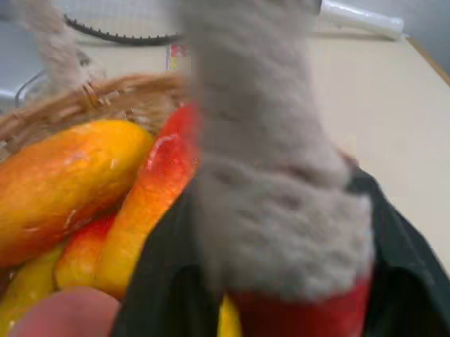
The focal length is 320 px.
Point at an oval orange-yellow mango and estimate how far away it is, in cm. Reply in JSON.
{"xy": [69, 176], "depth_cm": 16.5}
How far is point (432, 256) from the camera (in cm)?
6.2
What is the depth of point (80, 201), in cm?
16.8
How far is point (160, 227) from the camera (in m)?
0.069
